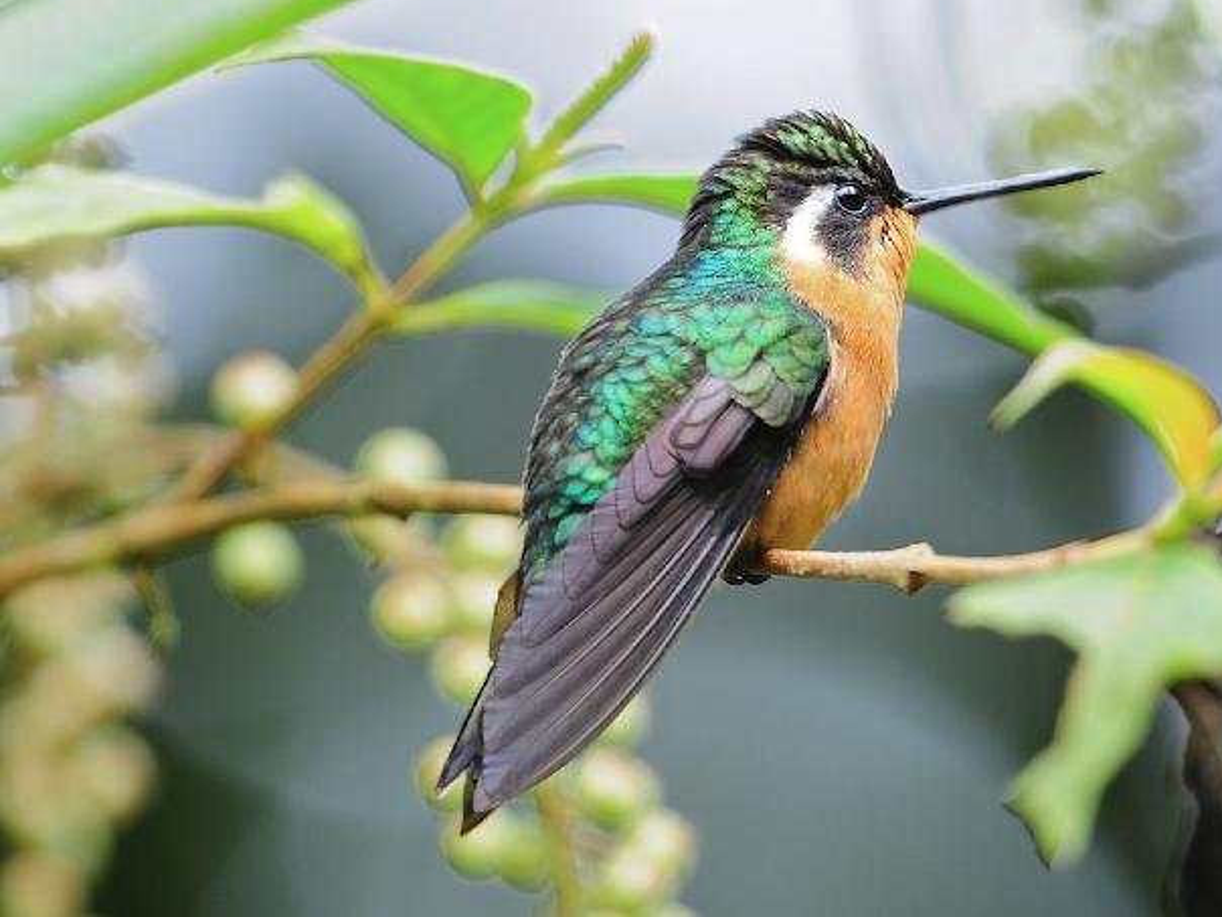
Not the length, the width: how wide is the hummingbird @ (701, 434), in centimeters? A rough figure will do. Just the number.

3

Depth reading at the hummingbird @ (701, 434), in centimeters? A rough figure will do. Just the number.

28

